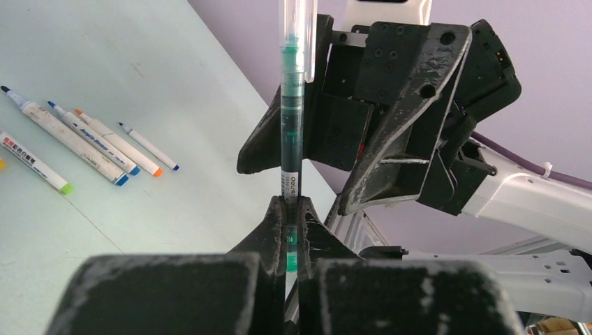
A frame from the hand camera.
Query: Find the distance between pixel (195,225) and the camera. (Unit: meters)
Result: 0.378
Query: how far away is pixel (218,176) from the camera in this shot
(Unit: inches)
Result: 17.5
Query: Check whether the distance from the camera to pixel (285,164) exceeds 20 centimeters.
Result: No.
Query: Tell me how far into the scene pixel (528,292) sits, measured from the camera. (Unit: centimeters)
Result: 32.0
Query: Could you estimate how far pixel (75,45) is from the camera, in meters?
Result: 0.370
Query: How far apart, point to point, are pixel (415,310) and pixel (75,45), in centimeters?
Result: 47.7
